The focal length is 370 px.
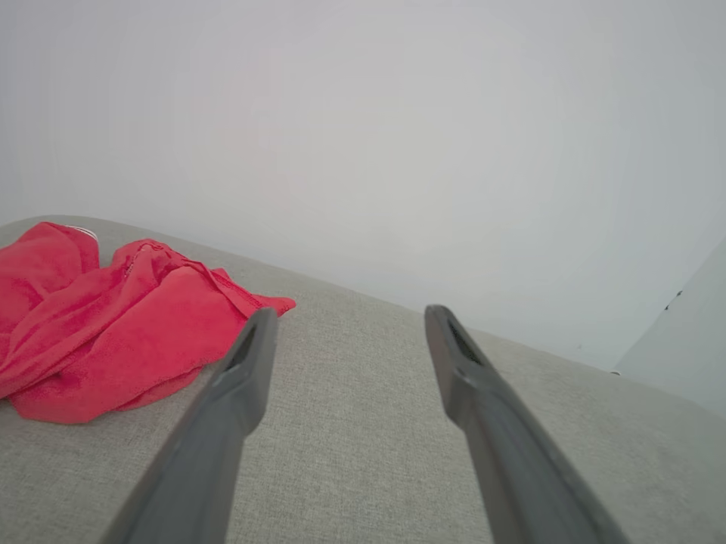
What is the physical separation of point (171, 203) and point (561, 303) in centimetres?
69.9

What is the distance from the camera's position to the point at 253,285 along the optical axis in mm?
396

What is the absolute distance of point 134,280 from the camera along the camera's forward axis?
276mm

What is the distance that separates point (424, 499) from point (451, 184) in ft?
1.459

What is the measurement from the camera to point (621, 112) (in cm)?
53.6

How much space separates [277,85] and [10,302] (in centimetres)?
39.1

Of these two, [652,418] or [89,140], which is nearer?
[652,418]

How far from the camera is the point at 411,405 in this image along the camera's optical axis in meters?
0.304

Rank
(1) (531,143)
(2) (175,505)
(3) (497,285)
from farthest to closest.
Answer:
1. (3) (497,285)
2. (1) (531,143)
3. (2) (175,505)

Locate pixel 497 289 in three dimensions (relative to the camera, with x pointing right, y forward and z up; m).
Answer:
(0.242, 0.675, -0.031)

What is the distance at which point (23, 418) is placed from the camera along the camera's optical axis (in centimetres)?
21.3

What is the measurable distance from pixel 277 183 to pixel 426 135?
0.751ft

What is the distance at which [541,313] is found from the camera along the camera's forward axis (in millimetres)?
708

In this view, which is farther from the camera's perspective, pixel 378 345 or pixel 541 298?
pixel 541 298

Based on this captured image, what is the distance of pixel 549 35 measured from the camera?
1.572ft

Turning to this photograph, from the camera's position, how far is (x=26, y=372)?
0.641 ft

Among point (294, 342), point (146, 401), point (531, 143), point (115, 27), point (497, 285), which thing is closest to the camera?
point (146, 401)

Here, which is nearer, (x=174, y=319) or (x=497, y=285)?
(x=174, y=319)

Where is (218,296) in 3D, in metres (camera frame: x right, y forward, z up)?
(-0.116, 0.294, -0.020)

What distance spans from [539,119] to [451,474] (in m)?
0.493

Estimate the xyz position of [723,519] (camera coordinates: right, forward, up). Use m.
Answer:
(0.301, 0.299, -0.207)

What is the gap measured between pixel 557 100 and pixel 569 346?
479 mm

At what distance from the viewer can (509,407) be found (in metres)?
0.068
